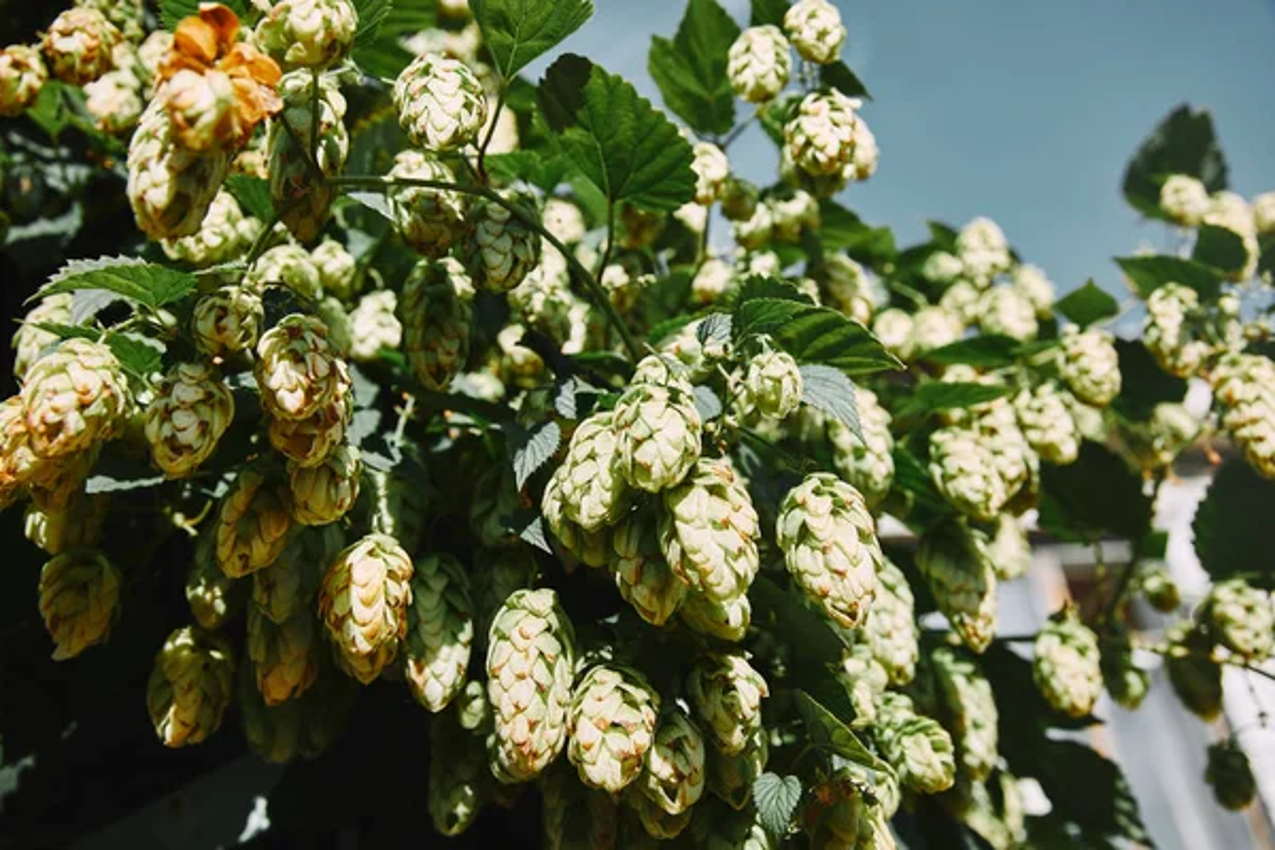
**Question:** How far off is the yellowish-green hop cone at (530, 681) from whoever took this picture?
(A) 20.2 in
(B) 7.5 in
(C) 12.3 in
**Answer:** (C) 12.3 in

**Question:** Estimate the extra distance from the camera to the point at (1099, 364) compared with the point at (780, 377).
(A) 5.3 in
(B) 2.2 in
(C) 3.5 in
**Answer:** (A) 5.3 in

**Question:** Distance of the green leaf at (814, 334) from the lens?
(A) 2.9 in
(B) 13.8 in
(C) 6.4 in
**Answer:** (B) 13.8 in

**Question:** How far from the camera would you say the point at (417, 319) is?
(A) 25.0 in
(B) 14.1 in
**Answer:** (B) 14.1 in

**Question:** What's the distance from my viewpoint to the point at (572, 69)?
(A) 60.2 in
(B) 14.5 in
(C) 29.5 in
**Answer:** (B) 14.5 in

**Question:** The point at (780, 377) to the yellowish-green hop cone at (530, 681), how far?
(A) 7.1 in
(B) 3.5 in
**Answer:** (B) 3.5 in

